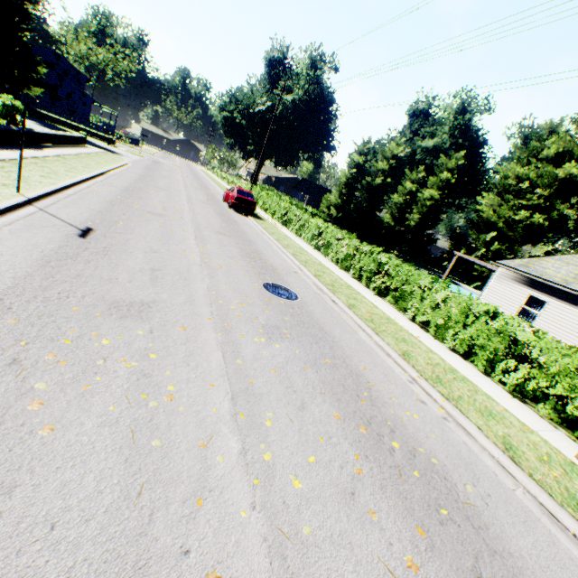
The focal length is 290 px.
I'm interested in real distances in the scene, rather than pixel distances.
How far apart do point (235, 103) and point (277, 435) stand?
49350mm

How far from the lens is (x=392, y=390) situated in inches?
222

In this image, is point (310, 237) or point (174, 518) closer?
point (174, 518)

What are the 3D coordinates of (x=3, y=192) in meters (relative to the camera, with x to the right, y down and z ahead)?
(-7.21, -2.43, 7.29)

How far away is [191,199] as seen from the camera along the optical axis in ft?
62.7

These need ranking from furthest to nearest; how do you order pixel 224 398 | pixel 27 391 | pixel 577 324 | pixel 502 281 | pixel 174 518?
pixel 502 281 > pixel 577 324 > pixel 224 398 > pixel 27 391 > pixel 174 518

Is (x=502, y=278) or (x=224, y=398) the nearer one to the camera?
(x=224, y=398)

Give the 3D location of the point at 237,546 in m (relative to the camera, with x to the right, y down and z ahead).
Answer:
(-0.41, 2.09, 2.34)

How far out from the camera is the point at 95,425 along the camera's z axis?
2.81 m

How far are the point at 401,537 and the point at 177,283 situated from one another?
5.72 meters

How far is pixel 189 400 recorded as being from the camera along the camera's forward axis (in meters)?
3.53

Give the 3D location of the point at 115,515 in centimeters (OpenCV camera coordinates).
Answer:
(-134, 175, 223)

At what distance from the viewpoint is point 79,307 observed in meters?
4.39

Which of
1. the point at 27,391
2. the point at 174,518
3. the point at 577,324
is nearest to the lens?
the point at 174,518

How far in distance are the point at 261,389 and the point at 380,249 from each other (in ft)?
37.9

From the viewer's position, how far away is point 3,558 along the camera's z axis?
182cm

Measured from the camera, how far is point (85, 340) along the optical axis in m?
3.82

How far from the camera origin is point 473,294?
37031 millimetres

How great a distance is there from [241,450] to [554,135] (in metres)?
52.8

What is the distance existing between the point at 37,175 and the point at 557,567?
15241mm

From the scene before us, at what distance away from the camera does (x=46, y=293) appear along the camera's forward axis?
441 cm

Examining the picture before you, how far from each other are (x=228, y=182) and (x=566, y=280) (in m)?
45.7

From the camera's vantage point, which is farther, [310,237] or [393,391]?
[310,237]
